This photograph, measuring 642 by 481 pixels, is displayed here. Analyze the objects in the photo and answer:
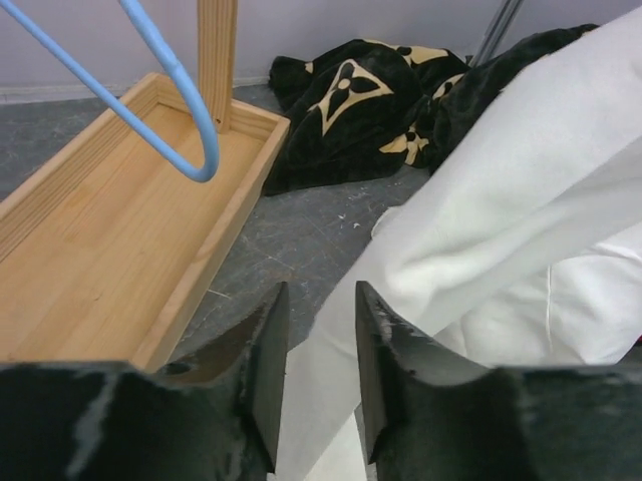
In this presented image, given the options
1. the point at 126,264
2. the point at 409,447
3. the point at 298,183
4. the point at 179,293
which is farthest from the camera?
the point at 298,183

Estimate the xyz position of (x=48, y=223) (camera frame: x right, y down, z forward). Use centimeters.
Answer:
(-34.3, -2.0, 47.7)

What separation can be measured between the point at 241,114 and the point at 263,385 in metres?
0.58

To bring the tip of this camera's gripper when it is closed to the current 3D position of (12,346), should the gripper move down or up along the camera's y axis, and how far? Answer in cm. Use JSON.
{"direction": "down", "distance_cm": 8.8}

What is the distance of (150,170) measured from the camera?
55.5cm

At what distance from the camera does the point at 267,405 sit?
0.09m

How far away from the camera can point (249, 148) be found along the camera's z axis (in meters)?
0.62

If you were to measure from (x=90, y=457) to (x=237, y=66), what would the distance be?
75.1 centimetres

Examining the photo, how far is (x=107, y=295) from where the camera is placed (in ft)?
1.44

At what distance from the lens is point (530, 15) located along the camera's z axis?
83.1 cm

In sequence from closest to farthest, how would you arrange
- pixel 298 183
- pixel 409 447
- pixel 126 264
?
pixel 409 447
pixel 126 264
pixel 298 183

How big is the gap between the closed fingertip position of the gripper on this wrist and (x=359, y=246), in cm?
40.7

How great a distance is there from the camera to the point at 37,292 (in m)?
0.43

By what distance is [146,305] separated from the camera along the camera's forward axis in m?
0.44

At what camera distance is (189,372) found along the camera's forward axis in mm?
71

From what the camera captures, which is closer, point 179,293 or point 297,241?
point 179,293

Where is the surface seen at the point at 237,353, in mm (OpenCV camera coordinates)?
(-19, 24, 83)

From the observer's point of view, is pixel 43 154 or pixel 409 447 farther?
pixel 43 154

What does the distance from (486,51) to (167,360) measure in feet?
3.10

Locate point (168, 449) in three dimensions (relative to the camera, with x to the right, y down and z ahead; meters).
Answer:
(-0.017, 0.022, 0.041)

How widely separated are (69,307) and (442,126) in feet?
1.93

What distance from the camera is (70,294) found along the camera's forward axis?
0.43 meters

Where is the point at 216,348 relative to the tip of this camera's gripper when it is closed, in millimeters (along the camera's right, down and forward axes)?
(-22, 5, -63)

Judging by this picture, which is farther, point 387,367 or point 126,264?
point 126,264

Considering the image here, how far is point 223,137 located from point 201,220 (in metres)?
0.17

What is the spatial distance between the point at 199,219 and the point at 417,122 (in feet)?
1.32

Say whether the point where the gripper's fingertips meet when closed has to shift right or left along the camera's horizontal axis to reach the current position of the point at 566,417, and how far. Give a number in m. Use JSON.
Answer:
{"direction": "right", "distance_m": 0.022}
